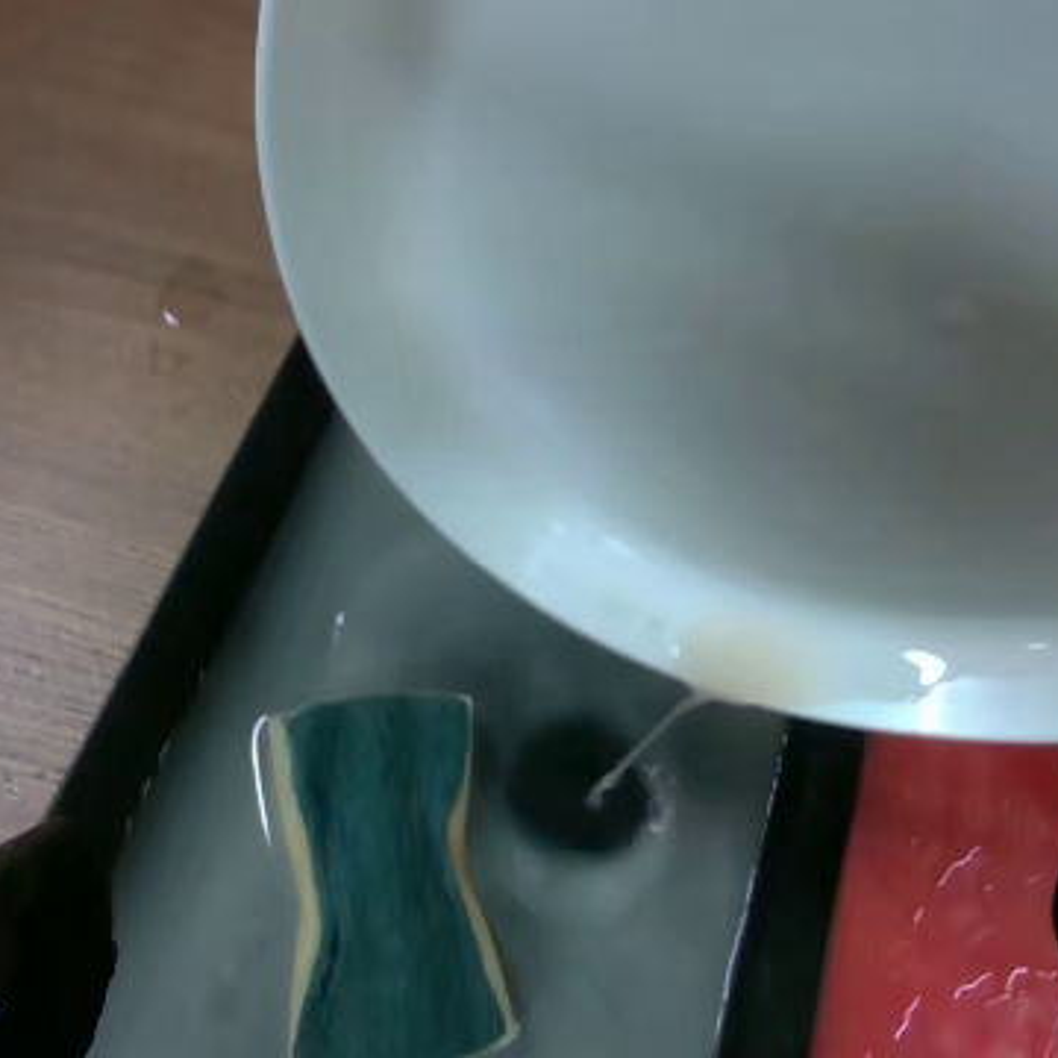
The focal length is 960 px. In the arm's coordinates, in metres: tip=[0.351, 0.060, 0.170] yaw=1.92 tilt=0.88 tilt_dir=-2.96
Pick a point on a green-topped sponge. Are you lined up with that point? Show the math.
Green-topped sponge: pixel (401, 997)
Spot straight below the gripper: (456, 911)
Gap right in the picture: about -0.013 m
Gap up in the picture: about -0.020 m
Picture right, in the arm's axes = (cos(yaw), sin(yaw)) = (cos(1.92), sin(1.92)) = (-0.342, 0.940)
Picture up, in the arm's axes = (-sin(yaw), cos(yaw)) = (-0.940, -0.342)
Move = gap right * picture right + gap up * picture up = -0.013 * (-0.342, 0.940) + (-0.020) * (-0.940, -0.342) = (0.023, -0.005) m
Target = tip + move = (0.351, 0.060) + (0.023, -0.005) = (0.374, 0.055) m
Distance to move = sqrt(0.023^2 + (-0.005)^2) = 0.024 m
Lined up (within 0.02 m)? 0.024 >= 0.02, so no
